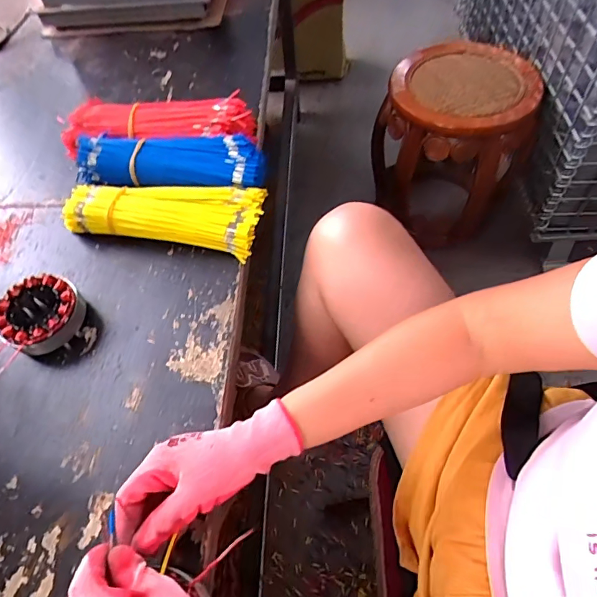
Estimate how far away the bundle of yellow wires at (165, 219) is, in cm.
56.7
